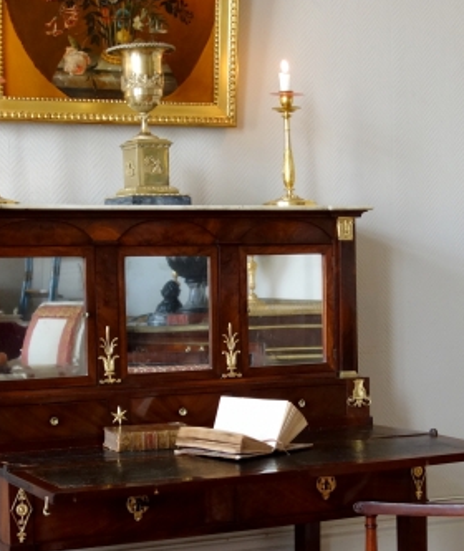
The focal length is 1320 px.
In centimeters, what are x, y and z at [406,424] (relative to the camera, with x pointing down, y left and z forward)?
(49, -58, 431)

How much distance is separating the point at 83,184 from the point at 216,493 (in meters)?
1.11

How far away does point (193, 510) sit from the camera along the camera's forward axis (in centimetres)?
313

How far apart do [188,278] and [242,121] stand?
717mm

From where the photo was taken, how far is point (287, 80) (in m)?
3.79

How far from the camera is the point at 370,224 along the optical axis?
4.25 meters

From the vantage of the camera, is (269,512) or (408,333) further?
(408,333)

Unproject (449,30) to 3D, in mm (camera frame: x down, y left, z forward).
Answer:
(-810, -721, 4395)

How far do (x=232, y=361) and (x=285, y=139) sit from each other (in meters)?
0.79

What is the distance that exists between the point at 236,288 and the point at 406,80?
1.14m

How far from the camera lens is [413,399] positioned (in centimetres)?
431

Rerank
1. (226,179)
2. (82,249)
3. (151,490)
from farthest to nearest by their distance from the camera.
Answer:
(226,179) > (82,249) > (151,490)

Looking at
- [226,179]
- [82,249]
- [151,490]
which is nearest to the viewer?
[151,490]

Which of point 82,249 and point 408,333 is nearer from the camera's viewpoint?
point 82,249

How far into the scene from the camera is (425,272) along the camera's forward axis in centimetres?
434

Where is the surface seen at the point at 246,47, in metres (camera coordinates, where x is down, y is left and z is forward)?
(-0.70, -0.04, 4.07)

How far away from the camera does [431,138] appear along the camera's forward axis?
436cm

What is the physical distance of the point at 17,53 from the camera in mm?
3702

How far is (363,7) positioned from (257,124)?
1.79 feet

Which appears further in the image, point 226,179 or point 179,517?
point 226,179

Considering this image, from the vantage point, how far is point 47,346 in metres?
3.37

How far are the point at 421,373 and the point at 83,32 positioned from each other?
5.10ft

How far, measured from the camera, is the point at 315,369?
3689 millimetres
